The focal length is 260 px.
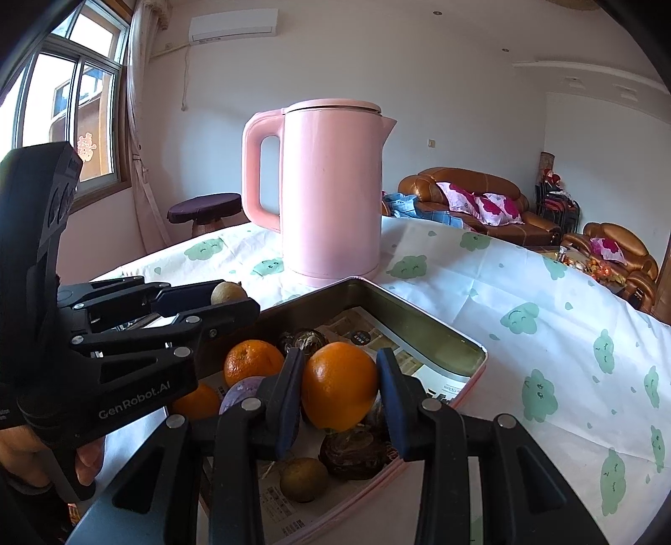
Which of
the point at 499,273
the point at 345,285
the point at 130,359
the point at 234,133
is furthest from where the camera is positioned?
the point at 234,133

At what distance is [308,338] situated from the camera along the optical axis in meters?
0.20

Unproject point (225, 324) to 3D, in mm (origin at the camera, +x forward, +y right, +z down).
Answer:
(127, -60, 19)

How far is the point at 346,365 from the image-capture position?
0.335 feet

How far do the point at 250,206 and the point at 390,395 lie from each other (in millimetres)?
316

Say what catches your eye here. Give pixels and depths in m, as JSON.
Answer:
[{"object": "big orange", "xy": [340, 386], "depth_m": 0.097}]

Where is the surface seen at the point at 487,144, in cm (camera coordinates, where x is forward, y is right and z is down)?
(257.2, 194.9, -189.5)

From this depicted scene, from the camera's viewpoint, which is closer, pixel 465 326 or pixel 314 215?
pixel 465 326

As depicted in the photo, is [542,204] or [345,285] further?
[542,204]

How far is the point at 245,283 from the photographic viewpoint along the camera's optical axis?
32.5 centimetres

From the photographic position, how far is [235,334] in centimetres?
18.7

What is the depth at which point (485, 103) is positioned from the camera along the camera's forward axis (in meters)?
2.27

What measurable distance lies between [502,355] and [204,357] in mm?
274

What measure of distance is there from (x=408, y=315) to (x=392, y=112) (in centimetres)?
269.2

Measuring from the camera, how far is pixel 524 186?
9.929ft

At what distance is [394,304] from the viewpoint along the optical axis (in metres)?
0.23

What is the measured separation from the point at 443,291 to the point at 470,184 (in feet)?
9.11

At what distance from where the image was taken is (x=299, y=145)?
255 mm
